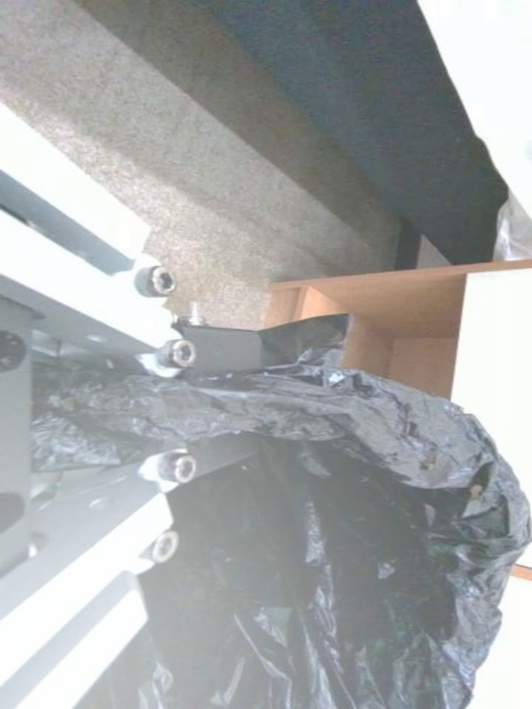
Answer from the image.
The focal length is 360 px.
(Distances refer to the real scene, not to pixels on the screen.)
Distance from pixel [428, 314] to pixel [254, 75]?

Somewhere around 19.4 inches.

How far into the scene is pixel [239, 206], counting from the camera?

24.9 inches from the camera.

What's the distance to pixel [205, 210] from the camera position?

Pixel [205, 210] sits about 23.2 inches away.

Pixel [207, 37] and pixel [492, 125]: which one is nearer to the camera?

Pixel [492, 125], by the look of it.

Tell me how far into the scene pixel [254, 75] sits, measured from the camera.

Roughly 25.3 inches from the viewpoint.

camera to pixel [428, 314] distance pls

The camera is 26.5 inches from pixel [428, 314].

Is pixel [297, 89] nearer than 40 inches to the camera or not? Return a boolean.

True

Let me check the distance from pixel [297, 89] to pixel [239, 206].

Looks like 9.6 inches.

